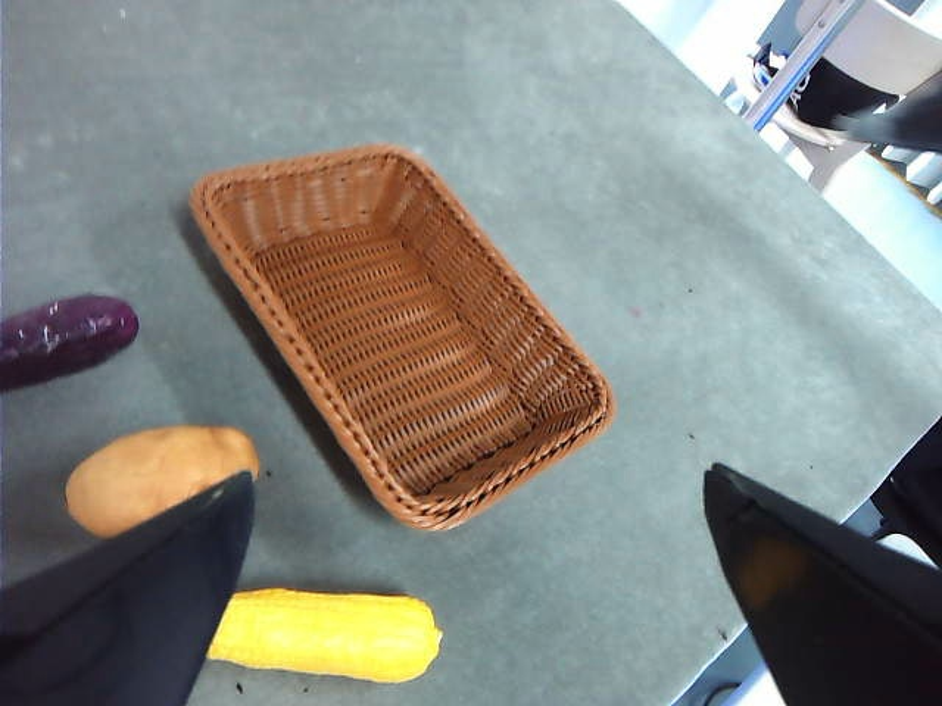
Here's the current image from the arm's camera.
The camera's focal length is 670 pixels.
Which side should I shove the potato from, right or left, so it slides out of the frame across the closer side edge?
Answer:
Right
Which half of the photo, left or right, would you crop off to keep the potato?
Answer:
Right
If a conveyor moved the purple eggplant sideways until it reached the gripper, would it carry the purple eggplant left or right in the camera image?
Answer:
Right
